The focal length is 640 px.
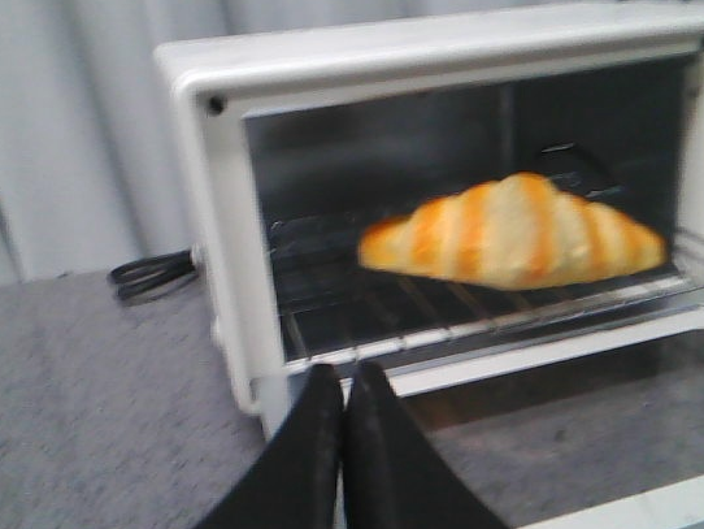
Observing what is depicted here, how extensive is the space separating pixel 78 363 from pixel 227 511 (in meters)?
0.43

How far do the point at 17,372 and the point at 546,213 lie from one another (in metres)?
0.37

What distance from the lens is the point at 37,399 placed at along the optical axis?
423 millimetres

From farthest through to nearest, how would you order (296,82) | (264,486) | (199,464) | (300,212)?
(300,212)
(199,464)
(296,82)
(264,486)

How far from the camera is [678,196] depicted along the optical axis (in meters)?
0.40

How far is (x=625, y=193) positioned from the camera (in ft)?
1.45

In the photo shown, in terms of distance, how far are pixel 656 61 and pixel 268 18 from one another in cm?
36.0

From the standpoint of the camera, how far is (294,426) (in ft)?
0.29

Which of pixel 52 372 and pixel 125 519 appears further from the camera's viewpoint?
pixel 52 372

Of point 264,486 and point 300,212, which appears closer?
point 264,486

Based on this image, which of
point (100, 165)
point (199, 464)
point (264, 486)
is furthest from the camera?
point (100, 165)

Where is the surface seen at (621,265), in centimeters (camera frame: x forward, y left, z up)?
(33.3, -13.8, 0.0)

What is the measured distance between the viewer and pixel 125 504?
0.33 m

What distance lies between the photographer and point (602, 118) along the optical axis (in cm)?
44.5

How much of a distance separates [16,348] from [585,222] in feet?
1.35

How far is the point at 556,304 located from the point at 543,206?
86 millimetres

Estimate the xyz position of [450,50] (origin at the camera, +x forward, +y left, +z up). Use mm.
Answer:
(289, -45, 98)

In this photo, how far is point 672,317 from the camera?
37.2 cm

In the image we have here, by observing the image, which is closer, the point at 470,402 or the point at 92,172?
the point at 470,402

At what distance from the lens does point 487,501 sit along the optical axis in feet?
1.01

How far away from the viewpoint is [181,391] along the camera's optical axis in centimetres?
41.4

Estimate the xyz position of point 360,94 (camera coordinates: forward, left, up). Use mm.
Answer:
(287, -4, 77)

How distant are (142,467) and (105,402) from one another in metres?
0.08
